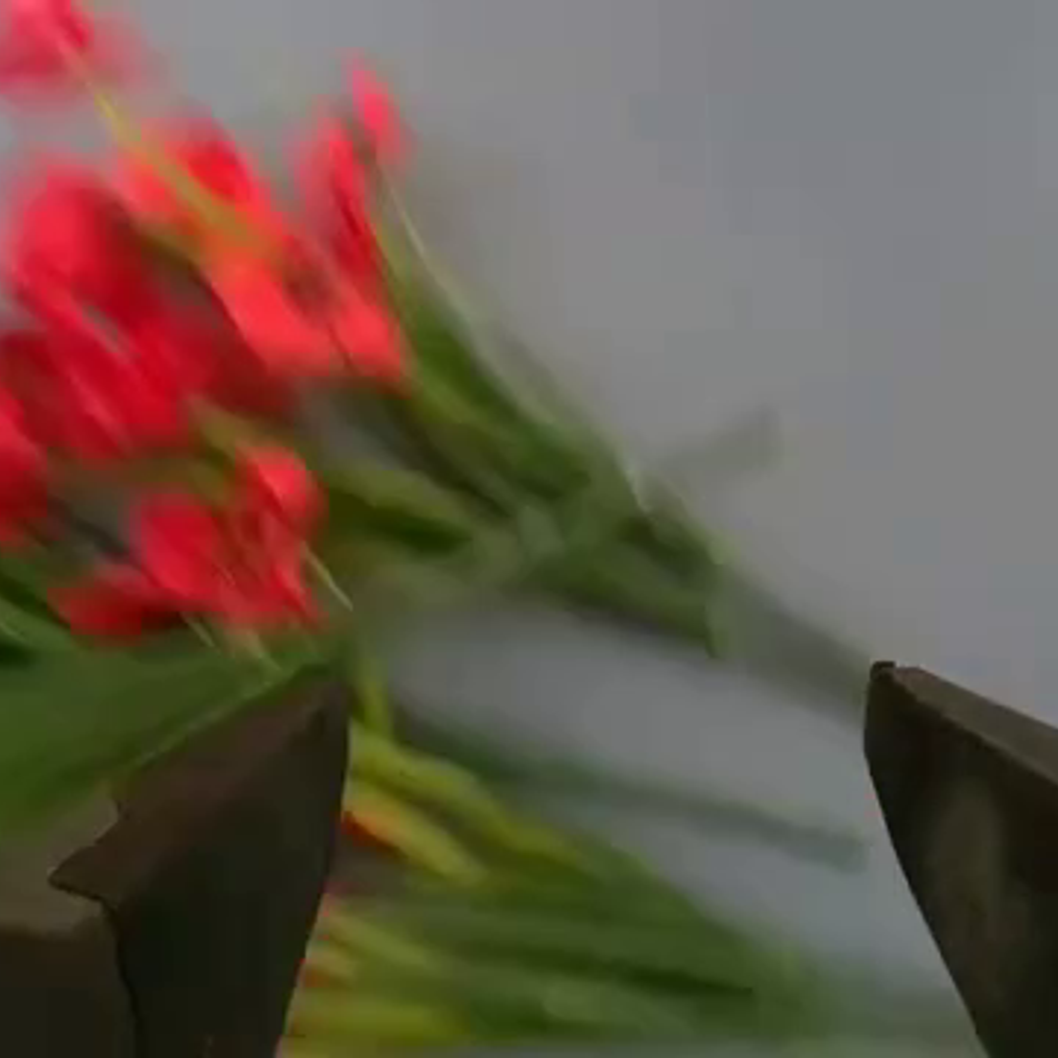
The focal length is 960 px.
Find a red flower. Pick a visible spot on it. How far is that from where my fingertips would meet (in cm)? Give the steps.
Where the fingertips would meet: pixel (614, 704), depth: about 11.0 cm
Red flower: pixel (69, 254), depth: about 20.4 cm
Forward = object depth - fingertip depth = 20.4 - 11.0 = 9.4 cm
Right of the fingertips: about -10.9 cm
Down from the fingertips: about -8.0 cm
Straight-line distance = sqrt(forward^2 + right^2 + down^2) = sqrt(9.4^2 + (-10.9)^2 + (-8.0)^2) = 16.5 cm
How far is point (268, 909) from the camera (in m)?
0.08
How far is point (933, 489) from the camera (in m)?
0.25
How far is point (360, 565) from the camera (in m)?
0.21
